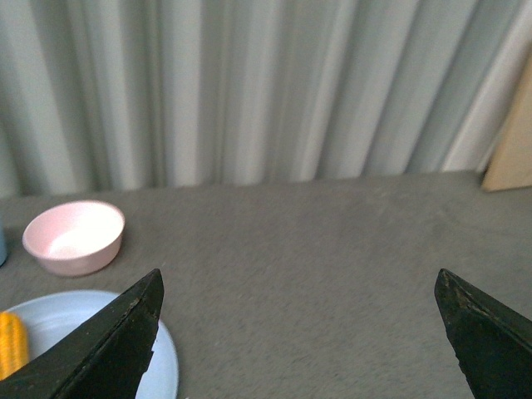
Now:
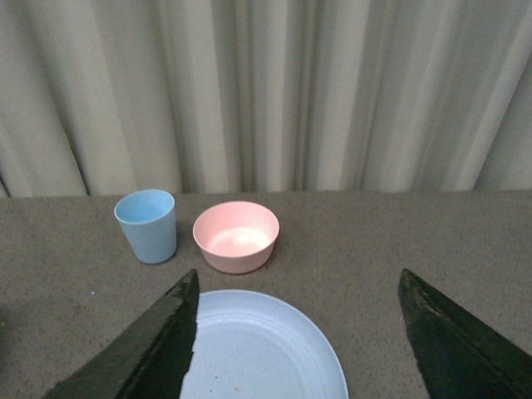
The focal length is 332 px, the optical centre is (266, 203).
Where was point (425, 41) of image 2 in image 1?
[257, 48]
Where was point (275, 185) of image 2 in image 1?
[129, 183]
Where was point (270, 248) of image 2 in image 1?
[115, 246]
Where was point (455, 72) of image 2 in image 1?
[288, 77]
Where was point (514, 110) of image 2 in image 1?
[337, 111]
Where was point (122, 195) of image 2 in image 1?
out of view
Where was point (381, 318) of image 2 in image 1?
[222, 299]
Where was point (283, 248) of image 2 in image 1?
[133, 244]
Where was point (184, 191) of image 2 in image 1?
[24, 194]
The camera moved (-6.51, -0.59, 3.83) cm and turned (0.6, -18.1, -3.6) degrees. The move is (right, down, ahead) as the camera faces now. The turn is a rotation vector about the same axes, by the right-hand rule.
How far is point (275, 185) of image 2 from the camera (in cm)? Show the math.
Match in image 1: (129, 183)
Lens distortion: small
With the camera's turn undone = (129, 183) rotated by (-0.6, 18.1, 3.6) degrees = (242, 183)
Shift in x = 242 - 275 = -33 px
Pixels from centre = 242 - 266 = -24 px
Depth = (focal length * move right - pixels from centre * move ahead) / shift = (332 * (-6.51) - (-24) * 3.83) / (-33) = (-2161.32 - (-91.92)) / (-33) = -2069.4 / (-33) = 62.7 cm
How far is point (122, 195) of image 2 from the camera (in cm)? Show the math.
Match in image 1: out of view, so can't triangulate
Depth ≈ 61.4 cm
